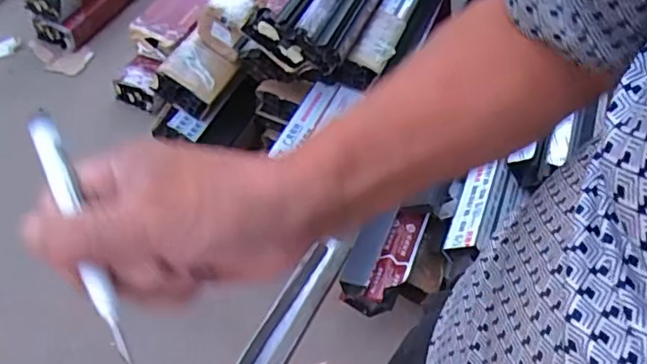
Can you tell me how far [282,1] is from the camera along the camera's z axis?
42.18 inches

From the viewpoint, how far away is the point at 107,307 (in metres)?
0.254

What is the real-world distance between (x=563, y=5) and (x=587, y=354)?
7.35 inches

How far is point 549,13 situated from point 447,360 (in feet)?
0.847

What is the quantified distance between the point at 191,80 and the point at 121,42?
548 millimetres

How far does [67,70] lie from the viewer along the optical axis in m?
1.567

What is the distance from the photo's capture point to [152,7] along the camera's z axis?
1.646 m

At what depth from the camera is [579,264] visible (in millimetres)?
262

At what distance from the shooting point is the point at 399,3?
127.8cm

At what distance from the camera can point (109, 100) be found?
5.350 ft

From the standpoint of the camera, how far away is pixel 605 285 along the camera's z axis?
0.254 metres

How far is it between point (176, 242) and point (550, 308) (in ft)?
0.627

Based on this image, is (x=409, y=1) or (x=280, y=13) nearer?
(x=280, y=13)

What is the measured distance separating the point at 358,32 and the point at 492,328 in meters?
0.921

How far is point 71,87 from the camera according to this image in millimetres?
1579

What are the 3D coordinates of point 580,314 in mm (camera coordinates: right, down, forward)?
(116, 59, 249)

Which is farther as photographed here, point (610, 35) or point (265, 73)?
point (265, 73)

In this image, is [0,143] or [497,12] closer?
[497,12]

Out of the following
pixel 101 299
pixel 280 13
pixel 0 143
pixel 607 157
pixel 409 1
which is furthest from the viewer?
pixel 0 143

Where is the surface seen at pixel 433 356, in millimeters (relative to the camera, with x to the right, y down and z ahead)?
(93, 146, 467)

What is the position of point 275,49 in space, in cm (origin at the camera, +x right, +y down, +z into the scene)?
(-9.0, -25.3, 107.1)

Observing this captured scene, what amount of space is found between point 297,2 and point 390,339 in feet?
2.843

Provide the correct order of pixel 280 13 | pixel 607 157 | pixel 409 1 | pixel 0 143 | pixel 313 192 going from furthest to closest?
pixel 0 143, pixel 409 1, pixel 280 13, pixel 313 192, pixel 607 157
